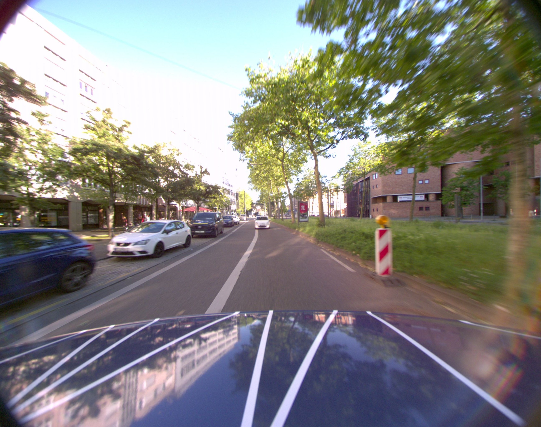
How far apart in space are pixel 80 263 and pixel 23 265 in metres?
0.97

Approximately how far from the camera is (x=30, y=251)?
394 cm

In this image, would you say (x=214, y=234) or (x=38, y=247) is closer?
(x=38, y=247)

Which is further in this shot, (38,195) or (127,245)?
(38,195)

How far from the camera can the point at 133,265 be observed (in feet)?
22.3

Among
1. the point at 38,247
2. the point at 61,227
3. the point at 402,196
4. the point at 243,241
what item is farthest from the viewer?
the point at 402,196

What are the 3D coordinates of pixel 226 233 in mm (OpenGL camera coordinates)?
(-4328, -1707, -18210)

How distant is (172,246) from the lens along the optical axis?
8.34 m

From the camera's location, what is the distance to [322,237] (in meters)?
10.0

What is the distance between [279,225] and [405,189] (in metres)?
39.9

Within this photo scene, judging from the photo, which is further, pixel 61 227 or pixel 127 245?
pixel 61 227

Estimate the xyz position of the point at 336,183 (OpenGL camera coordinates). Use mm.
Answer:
(14065, 6860, -41300)

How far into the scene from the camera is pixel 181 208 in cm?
3914

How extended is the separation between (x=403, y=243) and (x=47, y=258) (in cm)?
916

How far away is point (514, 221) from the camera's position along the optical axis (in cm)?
332

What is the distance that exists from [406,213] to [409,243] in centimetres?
5127

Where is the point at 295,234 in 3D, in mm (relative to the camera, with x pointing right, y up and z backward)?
(1815, -1475, -14700)

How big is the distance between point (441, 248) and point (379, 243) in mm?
2751

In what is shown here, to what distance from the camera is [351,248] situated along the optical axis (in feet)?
22.5

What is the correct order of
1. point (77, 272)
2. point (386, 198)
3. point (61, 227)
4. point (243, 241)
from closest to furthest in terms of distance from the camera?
point (77, 272) → point (243, 241) → point (61, 227) → point (386, 198)

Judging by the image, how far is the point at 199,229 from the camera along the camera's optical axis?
43.0ft

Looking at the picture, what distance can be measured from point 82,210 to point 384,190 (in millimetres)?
58389

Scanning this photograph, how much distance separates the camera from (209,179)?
51756mm
